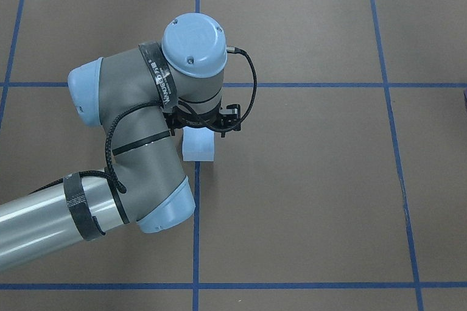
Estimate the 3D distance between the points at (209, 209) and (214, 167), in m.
0.08
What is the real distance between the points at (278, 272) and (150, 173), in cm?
38.8
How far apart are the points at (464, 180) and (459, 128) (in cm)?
11.0
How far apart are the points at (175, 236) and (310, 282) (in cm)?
25.7
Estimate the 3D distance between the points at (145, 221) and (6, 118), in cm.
50.8
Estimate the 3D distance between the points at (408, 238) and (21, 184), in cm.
73.9
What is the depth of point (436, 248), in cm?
78.9
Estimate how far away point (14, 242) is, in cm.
46.8
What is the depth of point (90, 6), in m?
0.97
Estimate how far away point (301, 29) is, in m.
0.95
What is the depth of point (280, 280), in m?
0.76
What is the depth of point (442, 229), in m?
0.80
